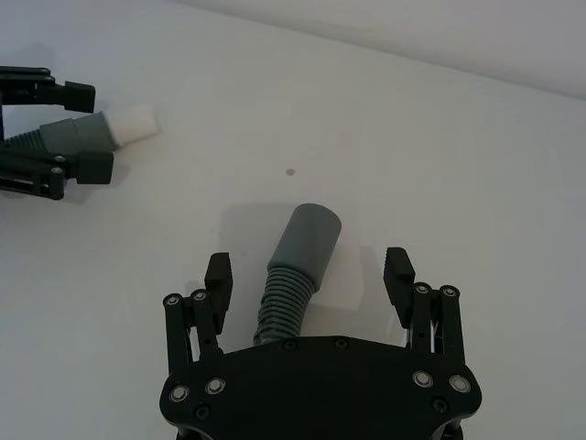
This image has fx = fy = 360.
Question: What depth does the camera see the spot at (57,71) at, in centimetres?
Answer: 30.2 centimetres

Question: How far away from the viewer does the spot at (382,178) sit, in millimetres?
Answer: 239 millimetres

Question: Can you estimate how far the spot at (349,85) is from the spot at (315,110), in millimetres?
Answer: 42 millimetres

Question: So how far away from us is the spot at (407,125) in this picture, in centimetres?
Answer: 26.8 centimetres

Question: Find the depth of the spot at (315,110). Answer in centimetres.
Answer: 28.1 centimetres

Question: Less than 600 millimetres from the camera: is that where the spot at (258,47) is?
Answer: Yes

